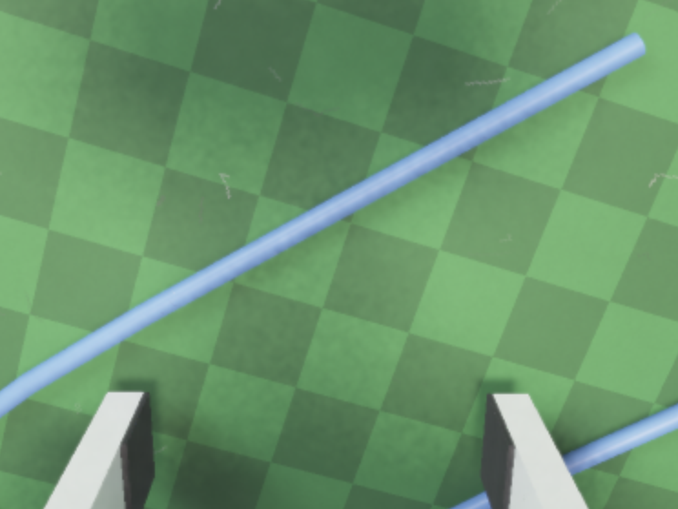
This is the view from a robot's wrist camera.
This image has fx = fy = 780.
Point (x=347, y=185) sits 14 cm from the camera.
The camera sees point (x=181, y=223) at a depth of 14 cm.
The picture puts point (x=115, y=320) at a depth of 14 cm.
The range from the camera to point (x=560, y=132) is 14 cm.
